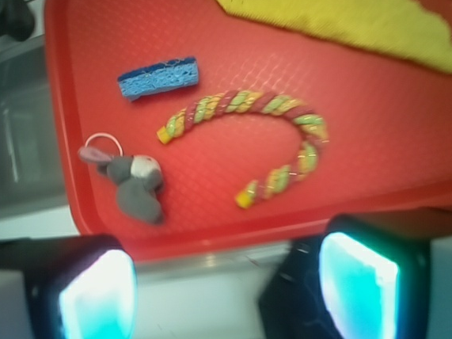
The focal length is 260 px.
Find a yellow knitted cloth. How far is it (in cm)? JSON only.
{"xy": [355, 5], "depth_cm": 21.6}
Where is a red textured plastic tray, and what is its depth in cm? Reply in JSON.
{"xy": [412, 126], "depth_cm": 22.1}
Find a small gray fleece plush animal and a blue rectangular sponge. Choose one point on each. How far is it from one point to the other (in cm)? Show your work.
Small gray fleece plush animal: pixel (137, 176), depth ≈ 21.1 cm
Blue rectangular sponge: pixel (167, 76), depth ≈ 21.2 cm
Gap across the image ≈ 8.5 cm
Depth gap = 21.2 − 21.1 = 0.1 cm
Straight-line distance = √(gap across the image² + depth gap²) = √(8.5² + 0.1²) = 8.5 cm
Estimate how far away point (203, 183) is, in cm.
23.6
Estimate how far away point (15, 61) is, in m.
0.26
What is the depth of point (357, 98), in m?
0.23
